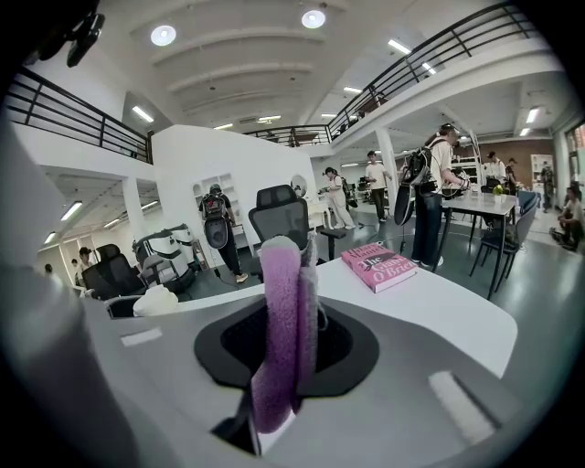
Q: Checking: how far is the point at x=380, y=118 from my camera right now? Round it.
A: about 2.5 meters
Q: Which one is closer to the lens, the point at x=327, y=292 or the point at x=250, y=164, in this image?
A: the point at x=327, y=292
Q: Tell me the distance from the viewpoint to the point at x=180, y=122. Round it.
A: about 3.9 meters
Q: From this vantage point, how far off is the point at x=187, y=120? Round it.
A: about 4.4 meters
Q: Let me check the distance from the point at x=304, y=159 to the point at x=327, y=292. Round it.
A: about 3.6 meters
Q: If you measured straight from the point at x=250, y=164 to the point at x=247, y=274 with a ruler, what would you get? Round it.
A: about 2.4 meters
